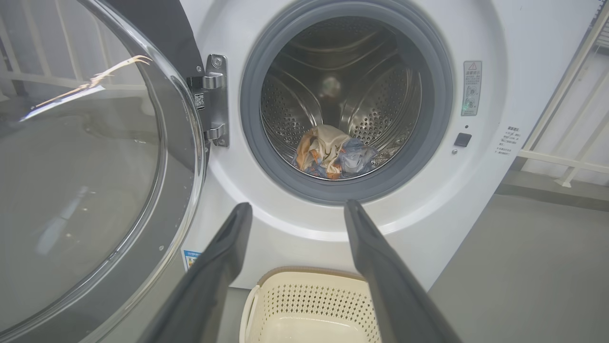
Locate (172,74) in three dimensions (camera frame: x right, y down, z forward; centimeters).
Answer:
(-9.8, -6.8, 17.1)

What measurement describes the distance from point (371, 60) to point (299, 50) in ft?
0.591

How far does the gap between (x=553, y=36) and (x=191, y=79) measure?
0.456 metres

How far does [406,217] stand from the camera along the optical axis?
44.0cm

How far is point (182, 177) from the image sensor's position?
0.237 meters

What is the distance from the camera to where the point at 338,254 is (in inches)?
18.61

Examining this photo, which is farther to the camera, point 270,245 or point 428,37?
point 270,245

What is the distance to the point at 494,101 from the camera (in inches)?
12.92

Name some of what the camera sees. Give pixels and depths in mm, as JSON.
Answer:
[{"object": "clothes", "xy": [333, 152], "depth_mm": 508}]

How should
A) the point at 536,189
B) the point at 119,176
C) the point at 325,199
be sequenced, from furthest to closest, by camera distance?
the point at 536,189, the point at 325,199, the point at 119,176

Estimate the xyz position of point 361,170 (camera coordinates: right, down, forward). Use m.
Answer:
(0.122, 0.011, 0.493)

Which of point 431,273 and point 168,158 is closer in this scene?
point 168,158

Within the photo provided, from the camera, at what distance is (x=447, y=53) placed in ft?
1.006

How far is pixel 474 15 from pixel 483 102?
0.123 meters

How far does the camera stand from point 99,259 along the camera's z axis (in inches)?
9.05

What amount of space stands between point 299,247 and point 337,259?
8.4cm

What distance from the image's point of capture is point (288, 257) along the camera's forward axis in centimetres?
48.4

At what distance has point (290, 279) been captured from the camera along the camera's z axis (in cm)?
48.1
